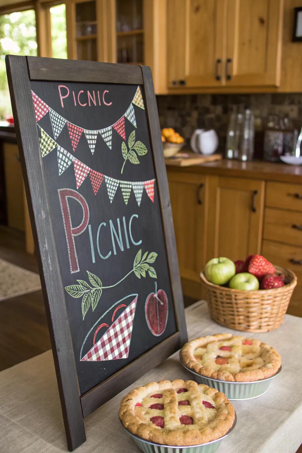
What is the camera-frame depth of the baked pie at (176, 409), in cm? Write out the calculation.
Edge pixels: (119, 418), (234, 409)
True span across the line of sight ≈ 17.9 cm
Apparent span = √((234 - 119)² + (418 - 409)²) = 115 px
Focal length ≈ 450 px
Distance from the camera = focal length × true span / apparent span = 450 × 17.9 / 115 = 70.0 cm
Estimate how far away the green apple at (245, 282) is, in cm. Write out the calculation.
Edge pixels: (228, 283), (259, 283)
True span across the line of sight ≈ 7.6 cm
Apparent span = 259 - 228 = 31 px
Distance from the camera = focal length × true span / apparent span = 450 × 7.6 / 31 = 110.3 cm
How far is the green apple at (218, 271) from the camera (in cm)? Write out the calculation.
Edge pixels: (204, 271), (235, 271)
True span across the line of sight ≈ 8.2 cm
Apparent span = 235 - 204 = 31 px
Distance from the camera = focal length × true span / apparent span = 450 × 8.2 / 31 = 119.0 cm
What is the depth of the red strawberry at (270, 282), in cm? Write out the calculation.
Edge pixels: (260, 283), (283, 281)
True span across the line of sight ≈ 5.8 cm
Apparent span = √((283 - 260)² + (283 - 281)²) = 23 px
Distance from the camera = focal length × true span / apparent span = 450 × 5.8 / 23 = 113.5 cm
